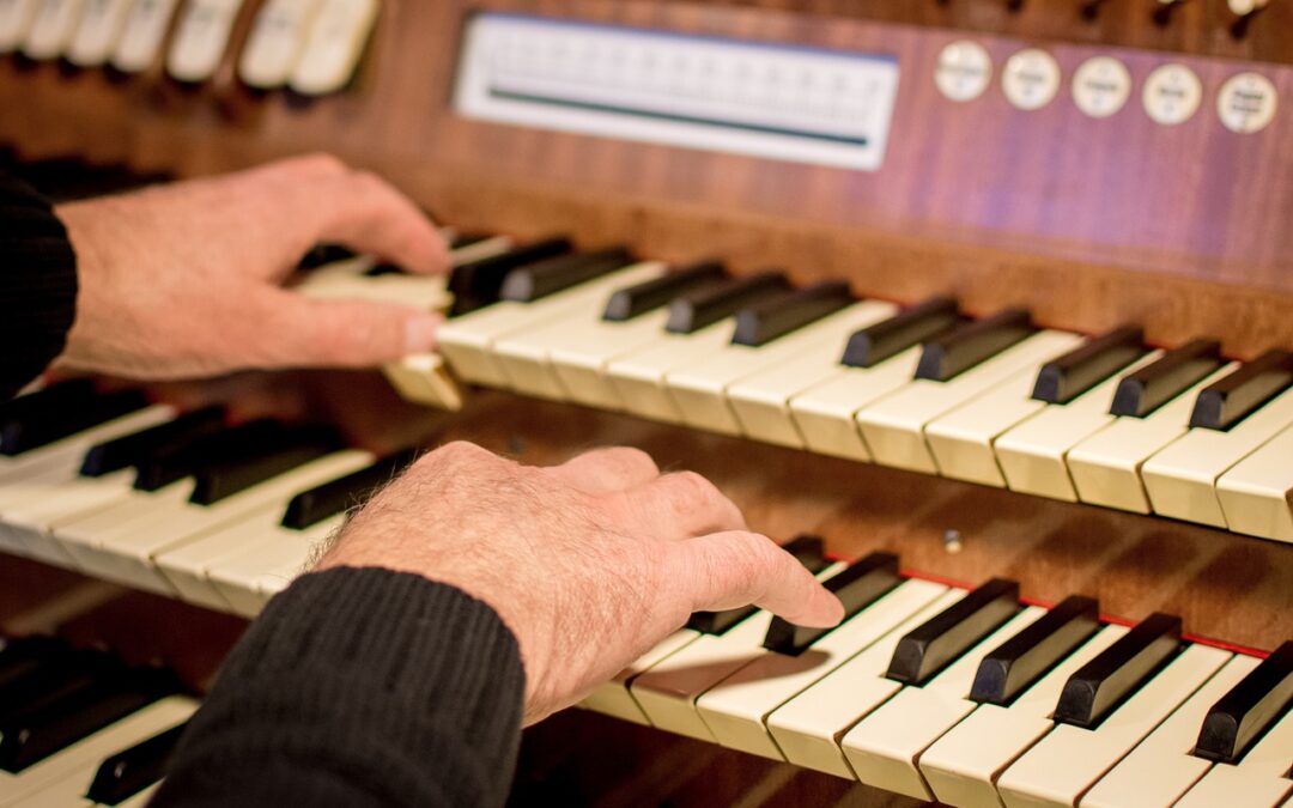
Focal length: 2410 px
i need the depth for the black key at column 263, row 463
Give it in mm. Tell me briefly.

Depth: 910 millimetres.

